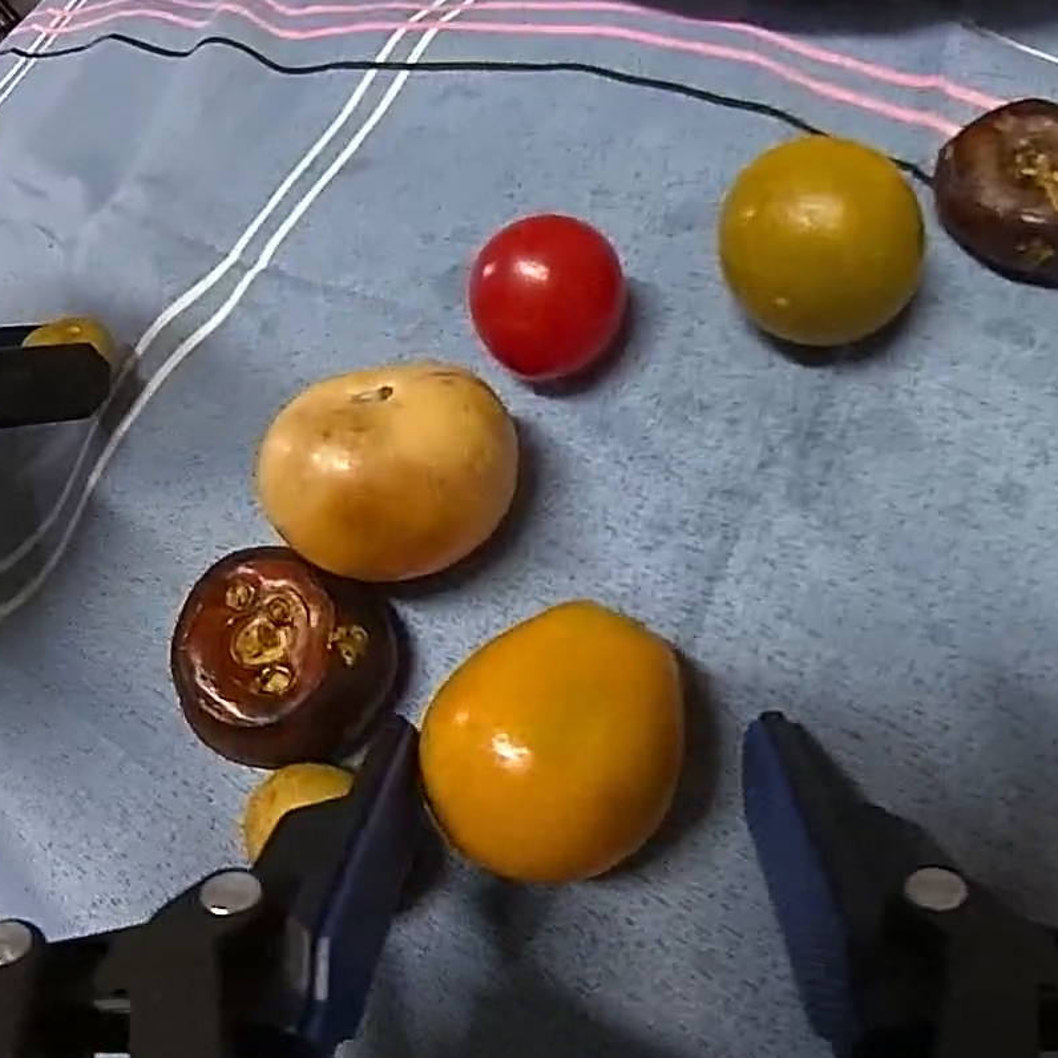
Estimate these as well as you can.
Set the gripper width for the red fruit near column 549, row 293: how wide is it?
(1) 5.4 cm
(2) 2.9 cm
2

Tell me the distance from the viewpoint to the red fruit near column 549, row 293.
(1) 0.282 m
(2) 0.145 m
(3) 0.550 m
2

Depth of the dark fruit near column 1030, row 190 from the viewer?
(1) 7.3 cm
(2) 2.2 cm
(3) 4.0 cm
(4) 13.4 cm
4

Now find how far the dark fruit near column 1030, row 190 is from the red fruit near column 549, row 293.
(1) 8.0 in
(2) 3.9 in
2

